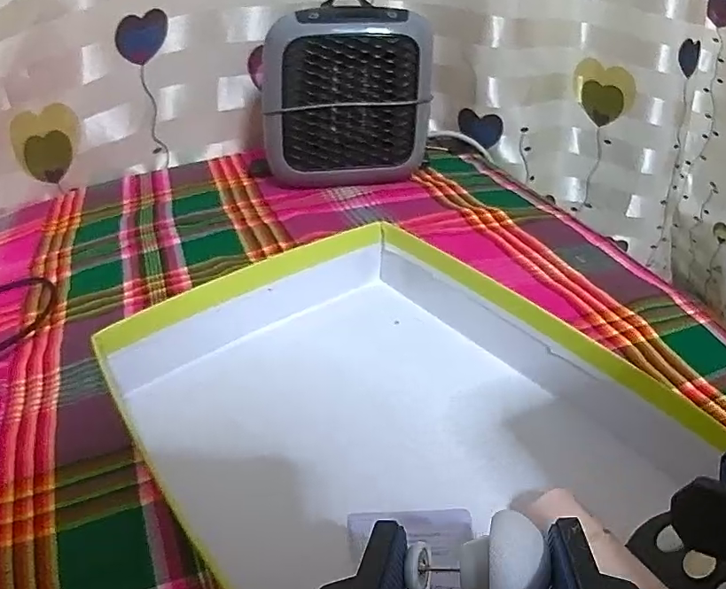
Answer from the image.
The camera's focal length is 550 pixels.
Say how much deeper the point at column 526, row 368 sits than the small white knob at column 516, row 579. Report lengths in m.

0.129 metres.

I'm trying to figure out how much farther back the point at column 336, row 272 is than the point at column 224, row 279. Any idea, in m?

0.036 metres.

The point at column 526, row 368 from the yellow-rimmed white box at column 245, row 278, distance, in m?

0.127 metres.

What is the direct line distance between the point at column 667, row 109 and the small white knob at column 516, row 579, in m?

0.580 metres.

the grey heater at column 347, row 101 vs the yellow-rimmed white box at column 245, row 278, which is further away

The grey heater.

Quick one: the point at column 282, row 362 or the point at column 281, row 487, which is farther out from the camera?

The point at column 282, row 362.

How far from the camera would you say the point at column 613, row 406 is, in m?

0.187 metres.

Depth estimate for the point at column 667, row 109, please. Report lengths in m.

0.513 metres.

